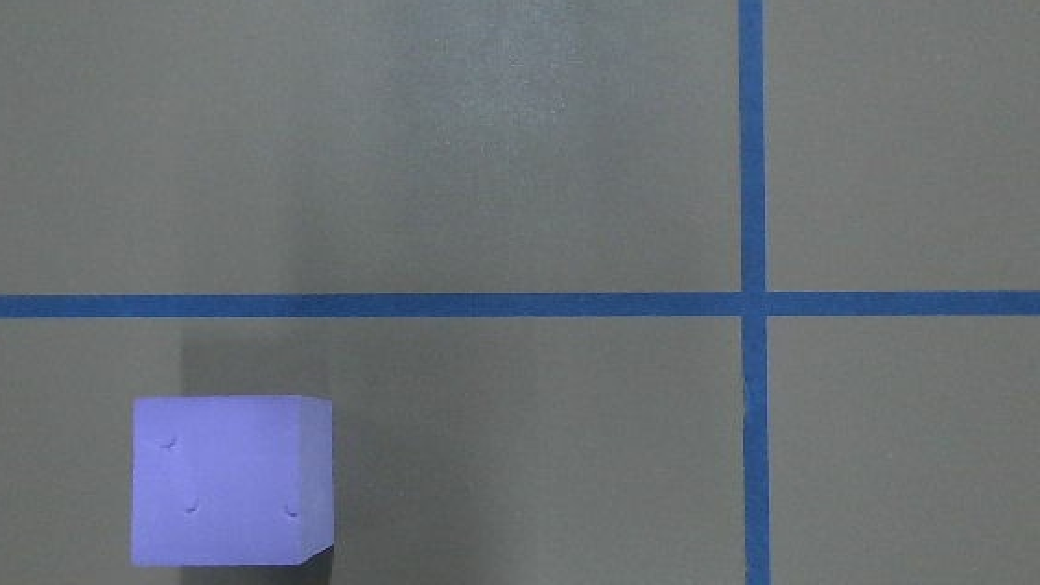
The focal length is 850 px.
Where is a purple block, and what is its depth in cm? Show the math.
Position in the image: (231, 469)
Endpoints: (232, 397), (232, 563)
Span in the image = 563 - 397 = 166 px
Real span ~ 5.9 cm
Distance = focal length * real span / span in the image = 850 * 5.9 / 166 = 30.2 cm
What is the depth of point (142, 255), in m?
0.374
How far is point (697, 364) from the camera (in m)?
0.355
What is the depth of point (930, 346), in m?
0.350
